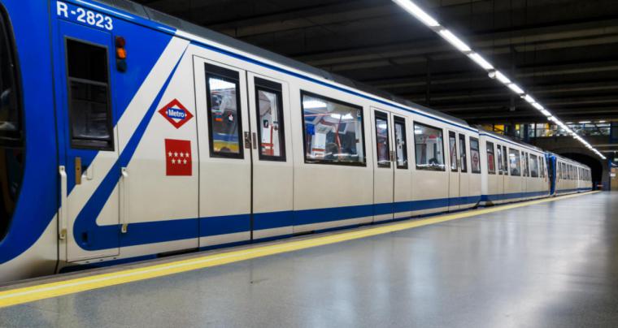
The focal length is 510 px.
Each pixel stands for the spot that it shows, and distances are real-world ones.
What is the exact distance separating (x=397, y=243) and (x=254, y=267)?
2.28 metres

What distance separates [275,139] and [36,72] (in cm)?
302

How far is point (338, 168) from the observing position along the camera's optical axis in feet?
25.0

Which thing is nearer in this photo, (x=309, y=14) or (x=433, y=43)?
(x=309, y=14)

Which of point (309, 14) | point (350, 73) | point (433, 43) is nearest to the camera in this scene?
point (309, 14)

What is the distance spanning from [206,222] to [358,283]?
199 centimetres

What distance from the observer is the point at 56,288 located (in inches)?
133

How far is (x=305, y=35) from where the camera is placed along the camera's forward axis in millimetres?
15883

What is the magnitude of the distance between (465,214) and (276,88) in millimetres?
6293

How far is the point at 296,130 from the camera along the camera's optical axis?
6.71m

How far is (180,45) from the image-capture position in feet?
16.4

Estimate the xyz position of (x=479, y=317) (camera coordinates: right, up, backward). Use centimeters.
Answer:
(102, -92, -301)

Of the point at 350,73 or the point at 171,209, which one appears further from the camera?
the point at 350,73

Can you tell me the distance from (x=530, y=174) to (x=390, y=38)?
1117 cm

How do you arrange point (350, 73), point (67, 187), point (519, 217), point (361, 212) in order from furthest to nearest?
point (350, 73) → point (519, 217) → point (361, 212) → point (67, 187)

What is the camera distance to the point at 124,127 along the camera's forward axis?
4371mm

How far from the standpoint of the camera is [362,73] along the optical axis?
20.4m

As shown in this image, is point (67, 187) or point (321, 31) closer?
point (67, 187)

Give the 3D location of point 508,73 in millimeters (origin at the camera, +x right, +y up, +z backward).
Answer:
(7200, 3270, -18219)

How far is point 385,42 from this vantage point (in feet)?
48.5

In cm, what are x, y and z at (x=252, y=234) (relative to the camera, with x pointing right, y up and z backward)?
(-66, -82, -591)

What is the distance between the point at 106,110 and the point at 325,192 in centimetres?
365

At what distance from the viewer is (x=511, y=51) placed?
52.7 feet
